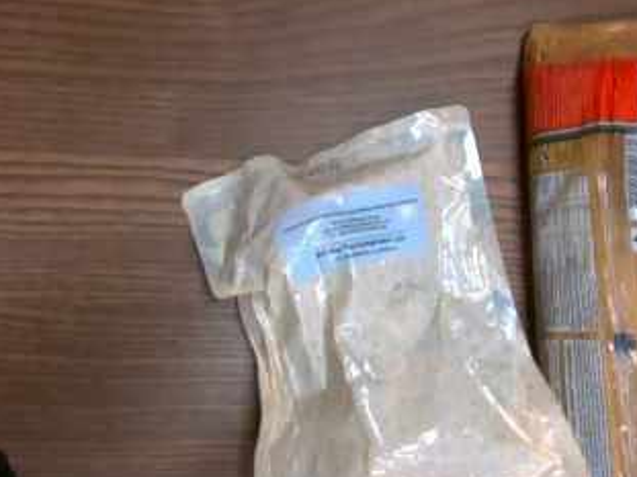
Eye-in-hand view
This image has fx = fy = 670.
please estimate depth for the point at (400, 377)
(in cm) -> Roughly 30 centimetres.
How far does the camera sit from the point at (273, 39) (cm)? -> Roughly 35 centimetres.
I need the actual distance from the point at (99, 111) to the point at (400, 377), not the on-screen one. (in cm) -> They're about 19 centimetres apart.
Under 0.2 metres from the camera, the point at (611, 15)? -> nope
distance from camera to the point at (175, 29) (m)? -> About 0.34 metres from the camera.
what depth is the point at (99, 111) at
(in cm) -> Depth: 33 centimetres.
